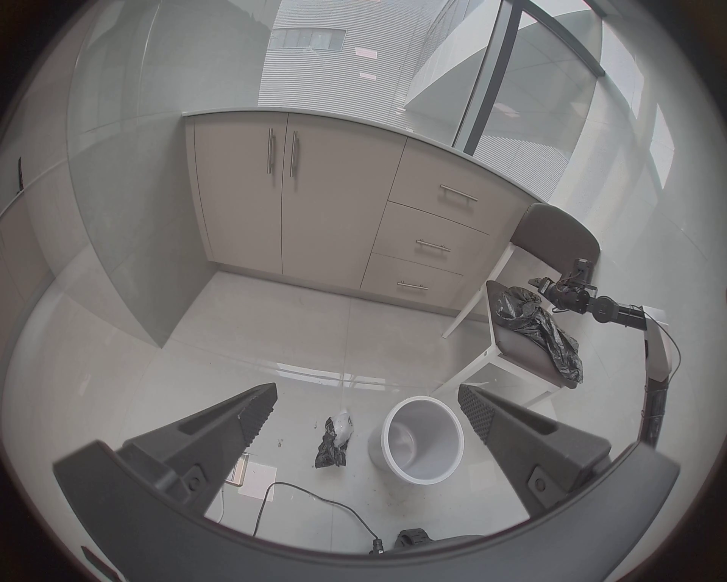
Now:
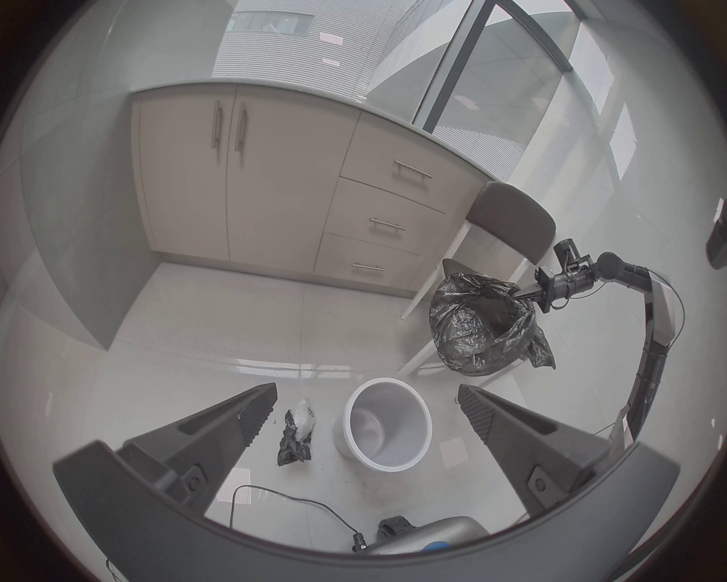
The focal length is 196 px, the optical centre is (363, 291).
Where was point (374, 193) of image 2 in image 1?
[420, 216]
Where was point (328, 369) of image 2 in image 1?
[369, 382]
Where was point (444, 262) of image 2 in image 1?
[488, 283]
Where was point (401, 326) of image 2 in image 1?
[442, 344]
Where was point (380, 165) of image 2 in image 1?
[426, 189]
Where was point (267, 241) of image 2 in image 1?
[318, 259]
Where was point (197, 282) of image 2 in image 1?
[250, 291]
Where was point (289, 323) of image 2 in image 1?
[335, 336]
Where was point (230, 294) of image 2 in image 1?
[281, 305]
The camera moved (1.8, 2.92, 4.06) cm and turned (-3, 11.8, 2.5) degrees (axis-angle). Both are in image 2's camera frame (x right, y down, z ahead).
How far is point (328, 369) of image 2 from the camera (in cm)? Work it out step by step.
Same point in image 1: (369, 382)
Lens distortion: small
Corrected for the turn = (369, 382) rotated by (3, -11.8, -2.5) degrees = (332, 371)
Disparity in x = 332 − 328 = 4 px, too small to triangulate
Depth by eye ≈ 70.8 cm
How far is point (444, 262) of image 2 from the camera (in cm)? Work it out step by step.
Same point in image 1: (488, 283)
Lens distortion: too large to triangulate
Depth by eye ≈ 73.2 cm
